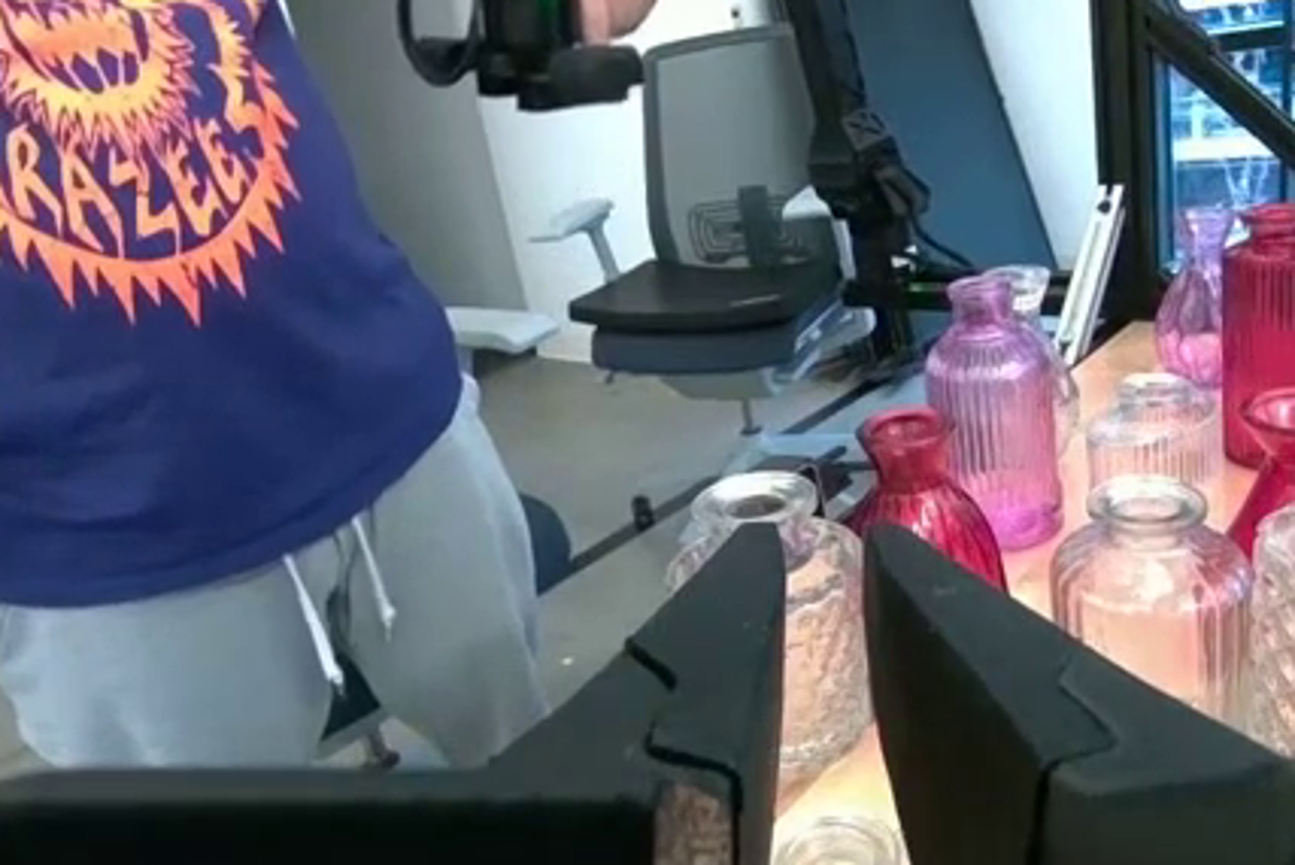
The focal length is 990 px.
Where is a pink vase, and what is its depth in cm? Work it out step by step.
Location: (984, 359)
Endpoints: (975, 276), (1009, 547)
Apparent size = √((1009 − 975)² + (547 − 276)²) = 273 px
Real size ≈ 13.2 cm
Depth = focal length × real size ÷ apparent size = 990 × 13.2 ÷ 273 = 47.9 cm
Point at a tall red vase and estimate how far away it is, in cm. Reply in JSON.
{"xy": [1281, 259], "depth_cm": 49.0}
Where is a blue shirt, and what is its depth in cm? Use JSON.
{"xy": [56, 116], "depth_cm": 46.7}
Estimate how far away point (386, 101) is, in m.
3.54
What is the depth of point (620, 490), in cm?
279.6
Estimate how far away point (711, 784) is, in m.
0.05
